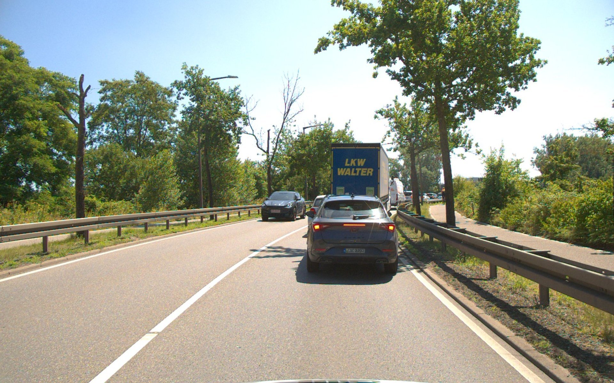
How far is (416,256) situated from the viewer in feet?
38.7

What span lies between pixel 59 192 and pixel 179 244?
2134cm

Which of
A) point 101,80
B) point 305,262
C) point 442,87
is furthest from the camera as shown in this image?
point 101,80

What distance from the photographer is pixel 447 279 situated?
8766 millimetres

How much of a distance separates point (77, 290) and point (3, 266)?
9.15 feet

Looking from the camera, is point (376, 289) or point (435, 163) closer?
point (376, 289)

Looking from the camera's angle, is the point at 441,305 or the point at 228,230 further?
the point at 228,230

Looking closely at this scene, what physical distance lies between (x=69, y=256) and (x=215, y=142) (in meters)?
16.3

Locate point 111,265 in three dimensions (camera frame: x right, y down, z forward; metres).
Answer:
(-4.09, 1.51, 10.54)

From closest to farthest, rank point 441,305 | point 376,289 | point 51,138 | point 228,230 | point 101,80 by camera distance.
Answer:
point 441,305 → point 376,289 → point 228,230 → point 51,138 → point 101,80

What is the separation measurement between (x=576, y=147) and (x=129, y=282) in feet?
86.2

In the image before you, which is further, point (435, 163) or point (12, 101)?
point (435, 163)

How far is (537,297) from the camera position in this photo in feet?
21.1

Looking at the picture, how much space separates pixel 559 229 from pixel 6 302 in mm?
13347

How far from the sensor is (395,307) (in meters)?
6.81

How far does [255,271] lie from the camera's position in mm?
9932

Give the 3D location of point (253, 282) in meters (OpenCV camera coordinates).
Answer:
(-0.98, 1.50, 8.65)

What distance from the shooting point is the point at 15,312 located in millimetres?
6416

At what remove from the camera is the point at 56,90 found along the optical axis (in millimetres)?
33380

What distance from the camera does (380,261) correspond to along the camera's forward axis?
9005 millimetres

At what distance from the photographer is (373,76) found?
703 inches

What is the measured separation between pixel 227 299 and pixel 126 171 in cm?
3594

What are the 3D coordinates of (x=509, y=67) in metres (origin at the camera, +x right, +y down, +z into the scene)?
(5.52, -3.23, 14.40)
